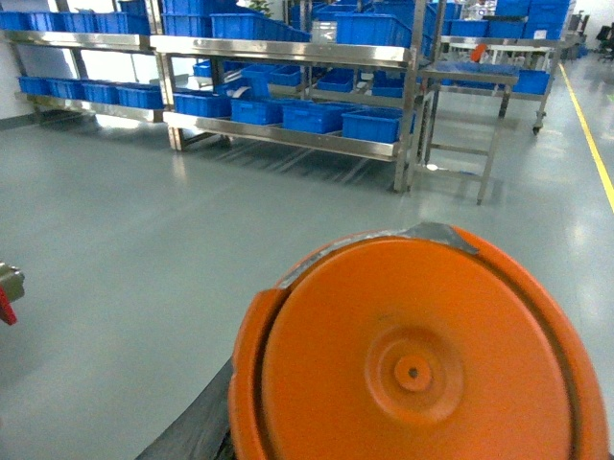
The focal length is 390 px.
- If you measured straight from pixel 262,416 to the orange cap at 422,356 with a ruler, what would you get? (in mm) Tell me briefly.
- Around 37 mm.
- Find the depth of the orange cap at 422,356. (in mm) Tell me briefly.
- Depth: 86 mm.
- Looking at this photo, what's the depth of pixel 406,382? (in mm) Tell me briefly.
- The depth is 84 mm.
- ok so pixel 418,34 and pixel 325,316, which one is further away from the camera in this shot
Tell me briefly.
- Pixel 418,34 is the farther one.
